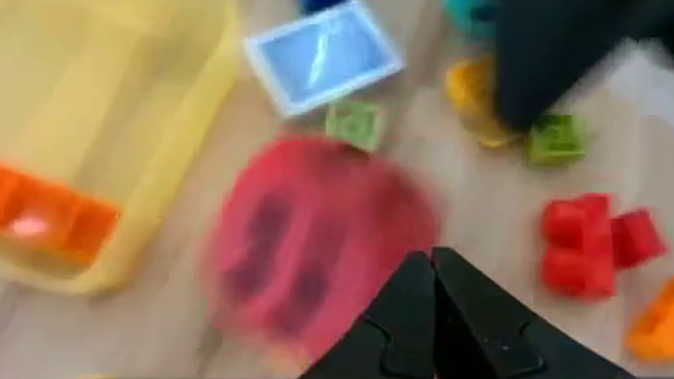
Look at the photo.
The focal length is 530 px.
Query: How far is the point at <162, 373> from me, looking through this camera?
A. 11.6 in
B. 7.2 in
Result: A. 11.6 in
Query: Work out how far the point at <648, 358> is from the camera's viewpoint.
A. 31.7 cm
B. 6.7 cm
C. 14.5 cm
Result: A. 31.7 cm
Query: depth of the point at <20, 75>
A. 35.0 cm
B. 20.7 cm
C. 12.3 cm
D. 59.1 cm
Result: A. 35.0 cm
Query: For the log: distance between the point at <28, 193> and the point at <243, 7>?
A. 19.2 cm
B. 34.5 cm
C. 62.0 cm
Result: A. 19.2 cm
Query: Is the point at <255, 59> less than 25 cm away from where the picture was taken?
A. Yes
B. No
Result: B. No
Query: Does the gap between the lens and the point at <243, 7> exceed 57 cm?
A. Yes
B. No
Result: B. No
